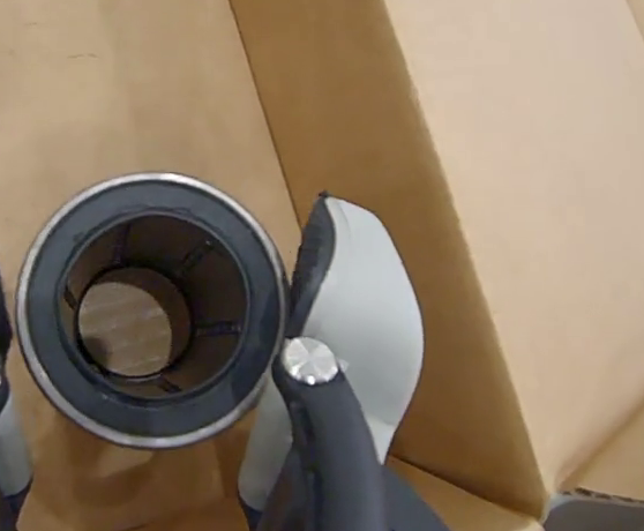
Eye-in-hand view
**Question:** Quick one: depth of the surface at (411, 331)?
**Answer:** 101 mm

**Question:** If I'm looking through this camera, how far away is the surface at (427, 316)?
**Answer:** 145 mm

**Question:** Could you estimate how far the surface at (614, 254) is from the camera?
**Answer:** 181 mm

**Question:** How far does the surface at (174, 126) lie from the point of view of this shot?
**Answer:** 175 mm

